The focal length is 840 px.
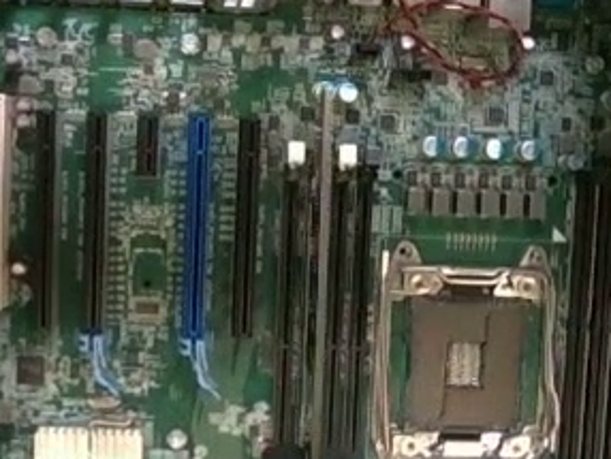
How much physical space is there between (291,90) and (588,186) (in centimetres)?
13.3

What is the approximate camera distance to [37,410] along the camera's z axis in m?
0.346

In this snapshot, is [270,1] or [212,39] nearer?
[270,1]

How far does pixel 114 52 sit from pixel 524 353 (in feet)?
0.711

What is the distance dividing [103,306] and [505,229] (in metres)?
0.173

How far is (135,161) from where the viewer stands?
1.115 ft

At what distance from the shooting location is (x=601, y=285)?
0.372 m

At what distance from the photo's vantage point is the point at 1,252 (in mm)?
329

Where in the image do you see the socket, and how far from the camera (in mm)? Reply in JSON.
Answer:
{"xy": [466, 361], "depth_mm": 369}

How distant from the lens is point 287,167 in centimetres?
35.1

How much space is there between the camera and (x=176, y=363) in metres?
0.351

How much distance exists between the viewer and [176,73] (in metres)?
0.345

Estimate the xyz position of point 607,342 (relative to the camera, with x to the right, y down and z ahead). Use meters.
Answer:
(0.131, 0.049, 0.375)

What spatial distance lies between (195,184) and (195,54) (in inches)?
2.13

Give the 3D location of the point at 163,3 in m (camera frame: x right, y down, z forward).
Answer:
(-0.057, -0.090, 0.332)

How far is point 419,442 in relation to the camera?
0.368 meters

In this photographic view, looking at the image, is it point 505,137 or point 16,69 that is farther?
point 505,137

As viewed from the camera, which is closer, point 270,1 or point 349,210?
point 270,1

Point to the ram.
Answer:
(325,287)
